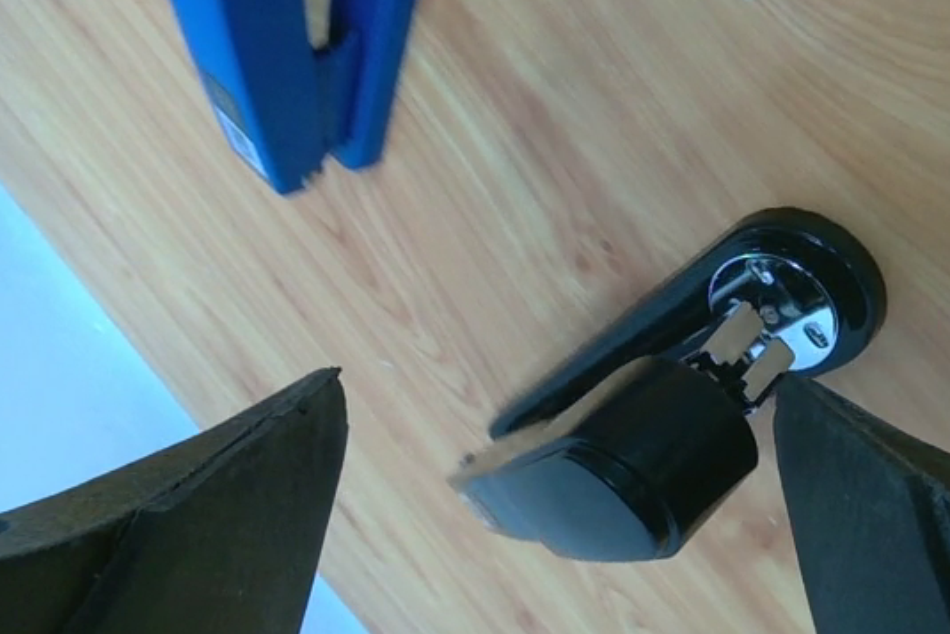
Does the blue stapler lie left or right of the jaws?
left
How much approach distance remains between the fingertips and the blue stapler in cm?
7.7 cm
